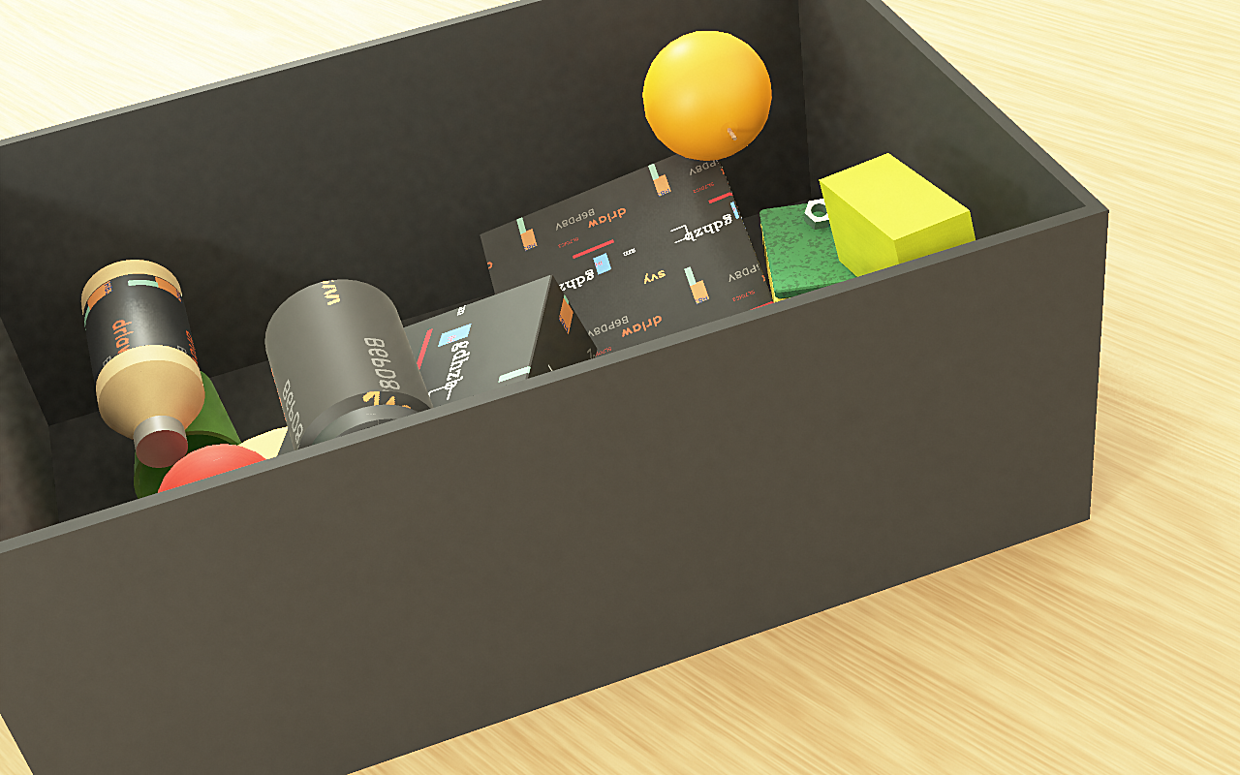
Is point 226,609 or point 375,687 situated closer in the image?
point 226,609

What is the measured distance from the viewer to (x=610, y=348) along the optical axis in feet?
3.491

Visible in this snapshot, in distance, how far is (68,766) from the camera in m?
0.873

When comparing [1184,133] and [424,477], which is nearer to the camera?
[424,477]

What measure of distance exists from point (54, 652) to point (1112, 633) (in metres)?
0.557

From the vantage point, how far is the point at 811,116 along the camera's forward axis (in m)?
1.258

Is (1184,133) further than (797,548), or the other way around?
(1184,133)

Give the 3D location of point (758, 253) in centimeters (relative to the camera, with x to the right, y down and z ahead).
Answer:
(10.1, -9.9, 126.7)

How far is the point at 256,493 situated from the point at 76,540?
0.275 feet

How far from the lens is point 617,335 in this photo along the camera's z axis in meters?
1.068

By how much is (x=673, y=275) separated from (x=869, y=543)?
22.0cm

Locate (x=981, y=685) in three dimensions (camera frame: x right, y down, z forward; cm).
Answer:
(19.6, 16.1, 93.4)

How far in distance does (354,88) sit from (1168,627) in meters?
0.612

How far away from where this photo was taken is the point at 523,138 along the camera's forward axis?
120.3cm

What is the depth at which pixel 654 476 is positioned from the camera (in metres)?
0.887

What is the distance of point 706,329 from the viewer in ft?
2.778

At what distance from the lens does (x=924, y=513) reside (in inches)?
38.21
